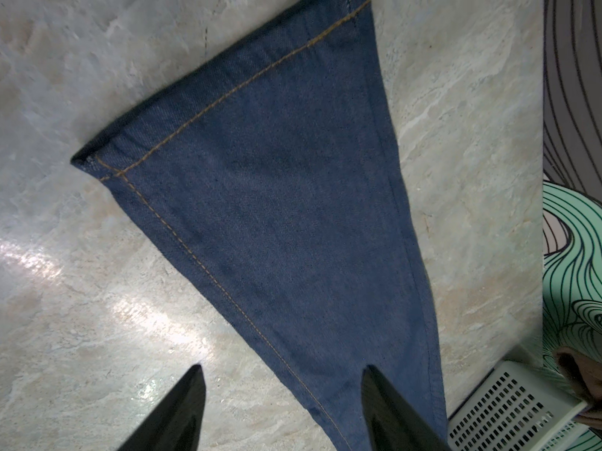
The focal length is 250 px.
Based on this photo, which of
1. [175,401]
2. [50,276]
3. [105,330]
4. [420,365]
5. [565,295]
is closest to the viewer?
[175,401]

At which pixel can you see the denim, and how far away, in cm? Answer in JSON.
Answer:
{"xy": [279, 195], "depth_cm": 16.2}

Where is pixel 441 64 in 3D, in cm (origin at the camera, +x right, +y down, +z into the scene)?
(9.2, -9.9, 17.5)

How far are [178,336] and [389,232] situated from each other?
0.597ft

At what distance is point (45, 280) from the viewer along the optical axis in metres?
0.124

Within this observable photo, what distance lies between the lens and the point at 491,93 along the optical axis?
20.5 centimetres

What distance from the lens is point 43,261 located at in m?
0.121

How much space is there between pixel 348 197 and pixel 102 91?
0.150 m

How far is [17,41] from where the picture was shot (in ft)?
0.294

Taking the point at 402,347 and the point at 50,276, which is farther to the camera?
the point at 402,347

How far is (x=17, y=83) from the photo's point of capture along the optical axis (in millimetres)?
94

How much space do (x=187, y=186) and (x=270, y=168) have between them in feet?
0.159

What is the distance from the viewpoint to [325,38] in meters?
0.136

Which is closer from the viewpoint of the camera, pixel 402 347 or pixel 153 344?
pixel 153 344

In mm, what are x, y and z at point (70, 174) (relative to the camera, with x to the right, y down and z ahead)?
(-109, -23, 112)

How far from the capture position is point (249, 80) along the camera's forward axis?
128mm

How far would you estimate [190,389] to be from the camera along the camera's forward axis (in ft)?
0.247

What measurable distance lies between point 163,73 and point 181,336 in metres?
0.156

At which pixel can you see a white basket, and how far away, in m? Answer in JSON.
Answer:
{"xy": [504, 402], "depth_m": 0.453}
